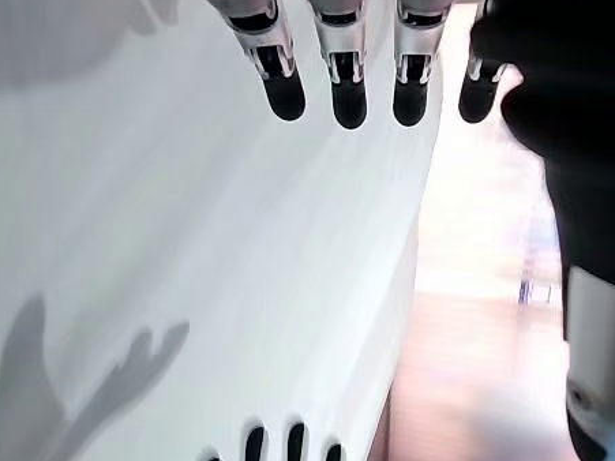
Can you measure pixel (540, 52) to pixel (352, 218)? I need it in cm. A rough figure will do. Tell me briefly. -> The straight-line distance between pixel (540, 52) and pixel (352, 218) is 58 cm.
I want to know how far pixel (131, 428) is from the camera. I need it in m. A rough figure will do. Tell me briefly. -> Looking through the camera, pixel (131, 428) is about 0.35 m away.
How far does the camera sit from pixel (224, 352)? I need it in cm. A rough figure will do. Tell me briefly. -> Pixel (224, 352) lies at roughly 44 cm from the camera.
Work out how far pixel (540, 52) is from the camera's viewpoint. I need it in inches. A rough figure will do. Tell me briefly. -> Along the camera's viewing axis, pixel (540, 52) is 3 in out.
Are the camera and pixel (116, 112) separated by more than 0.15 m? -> yes
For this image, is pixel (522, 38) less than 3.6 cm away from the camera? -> no
